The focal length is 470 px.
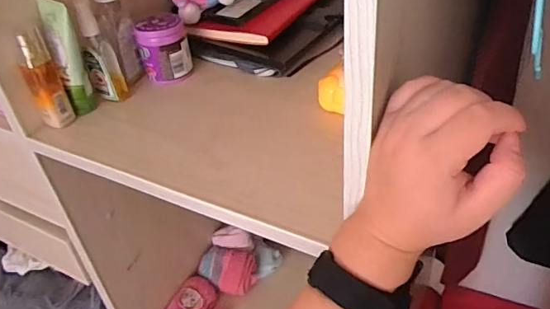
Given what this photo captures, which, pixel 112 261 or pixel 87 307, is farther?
pixel 87 307

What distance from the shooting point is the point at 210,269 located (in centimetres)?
97.9

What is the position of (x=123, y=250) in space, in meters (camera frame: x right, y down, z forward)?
(-0.243, 0.154, 0.783)

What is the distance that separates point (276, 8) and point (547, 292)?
2.466ft

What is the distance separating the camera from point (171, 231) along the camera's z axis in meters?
0.922

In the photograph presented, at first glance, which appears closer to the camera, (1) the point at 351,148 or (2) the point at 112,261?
(1) the point at 351,148

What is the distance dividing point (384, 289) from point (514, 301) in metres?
0.829

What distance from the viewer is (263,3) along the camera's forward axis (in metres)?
0.664

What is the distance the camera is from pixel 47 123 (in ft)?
1.851

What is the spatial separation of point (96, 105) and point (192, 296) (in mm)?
467

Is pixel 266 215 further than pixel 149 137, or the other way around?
pixel 149 137

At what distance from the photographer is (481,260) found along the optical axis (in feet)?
3.344

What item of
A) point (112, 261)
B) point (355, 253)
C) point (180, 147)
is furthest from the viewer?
point (112, 261)

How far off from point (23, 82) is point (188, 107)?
0.598ft

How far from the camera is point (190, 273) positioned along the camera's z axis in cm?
101.0

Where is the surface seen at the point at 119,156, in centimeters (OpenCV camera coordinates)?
(-17.6, 0.1, 55.0)

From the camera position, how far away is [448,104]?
26.9 cm

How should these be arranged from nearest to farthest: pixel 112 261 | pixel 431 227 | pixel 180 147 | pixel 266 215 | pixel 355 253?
1. pixel 431 227
2. pixel 355 253
3. pixel 266 215
4. pixel 180 147
5. pixel 112 261

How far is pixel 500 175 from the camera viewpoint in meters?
0.265

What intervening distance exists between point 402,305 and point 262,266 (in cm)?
69.8

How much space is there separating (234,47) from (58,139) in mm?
253

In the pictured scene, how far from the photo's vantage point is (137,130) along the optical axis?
0.589m

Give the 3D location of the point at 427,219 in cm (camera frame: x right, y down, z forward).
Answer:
(8.9, 3.8, 27.4)
